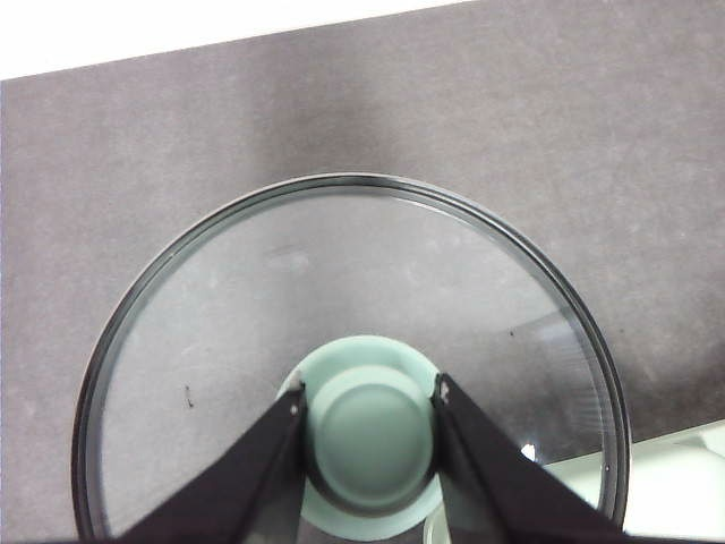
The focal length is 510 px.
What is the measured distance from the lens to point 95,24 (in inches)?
15.26

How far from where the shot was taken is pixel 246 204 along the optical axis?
16.1cm

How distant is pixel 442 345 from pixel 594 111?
0.238m

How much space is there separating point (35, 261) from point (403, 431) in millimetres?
370

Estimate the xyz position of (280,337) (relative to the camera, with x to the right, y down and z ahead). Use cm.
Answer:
(-6.4, 4.6, 36.2)

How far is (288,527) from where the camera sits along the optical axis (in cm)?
10.0

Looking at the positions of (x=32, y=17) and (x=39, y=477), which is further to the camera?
(x=32, y=17)

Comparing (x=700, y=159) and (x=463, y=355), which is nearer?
(x=463, y=355)

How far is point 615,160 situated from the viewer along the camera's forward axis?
417 millimetres

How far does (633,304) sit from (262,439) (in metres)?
0.361

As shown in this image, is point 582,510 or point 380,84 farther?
point 380,84

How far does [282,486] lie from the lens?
0.309 ft

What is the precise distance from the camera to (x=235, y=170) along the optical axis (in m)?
0.402

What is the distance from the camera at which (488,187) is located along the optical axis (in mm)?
406

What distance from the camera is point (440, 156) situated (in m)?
0.412

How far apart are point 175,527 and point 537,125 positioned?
0.419 m

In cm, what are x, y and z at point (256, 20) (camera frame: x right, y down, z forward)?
(-9.5, -20.8, 42.8)

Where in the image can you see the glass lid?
(228, 341)
